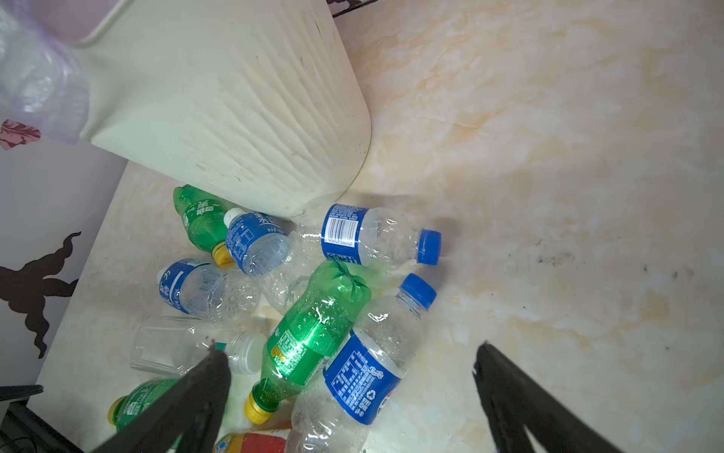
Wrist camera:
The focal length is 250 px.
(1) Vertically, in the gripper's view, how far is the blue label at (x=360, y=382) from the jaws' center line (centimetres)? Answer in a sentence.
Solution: Moving 10.9cm down aligns it.
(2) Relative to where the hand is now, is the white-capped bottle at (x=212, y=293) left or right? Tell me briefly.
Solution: Left, that's it.
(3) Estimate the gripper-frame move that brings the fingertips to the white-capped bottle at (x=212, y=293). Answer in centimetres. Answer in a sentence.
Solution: Move 15.6cm to the left, 11.8cm down and 16.2cm forward.
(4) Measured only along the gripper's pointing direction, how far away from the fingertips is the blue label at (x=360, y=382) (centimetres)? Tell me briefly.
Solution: 5.9cm ahead.
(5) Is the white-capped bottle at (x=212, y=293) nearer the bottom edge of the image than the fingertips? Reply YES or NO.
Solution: NO.
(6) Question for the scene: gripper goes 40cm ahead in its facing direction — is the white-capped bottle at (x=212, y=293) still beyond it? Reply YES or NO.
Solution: NO
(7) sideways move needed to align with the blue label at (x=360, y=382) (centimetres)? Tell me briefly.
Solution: Estimate: 0.9cm to the right.
